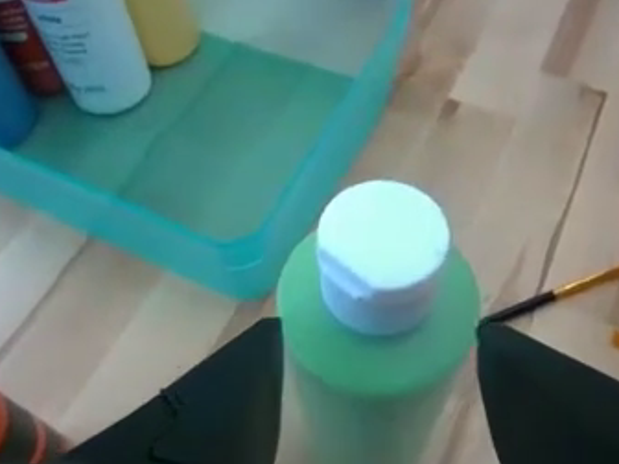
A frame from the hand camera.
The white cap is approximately 2.5 centimetres in width.
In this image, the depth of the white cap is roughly 11.6 centimetres.
